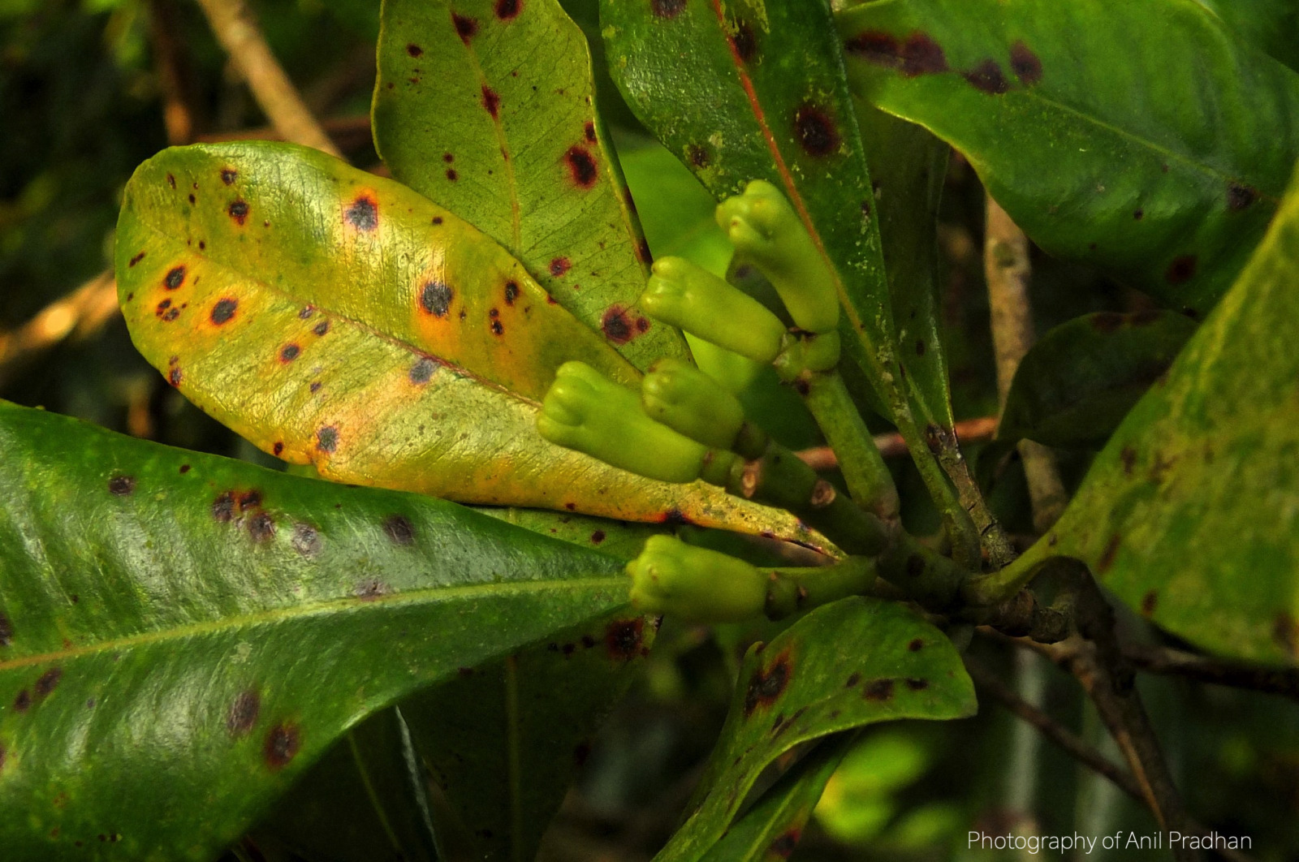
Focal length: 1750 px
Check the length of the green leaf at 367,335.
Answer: 8.9 cm
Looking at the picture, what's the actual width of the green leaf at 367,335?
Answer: 3.4 cm
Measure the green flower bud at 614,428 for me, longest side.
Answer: 1.7 cm
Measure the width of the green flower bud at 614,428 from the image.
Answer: 0.7 cm
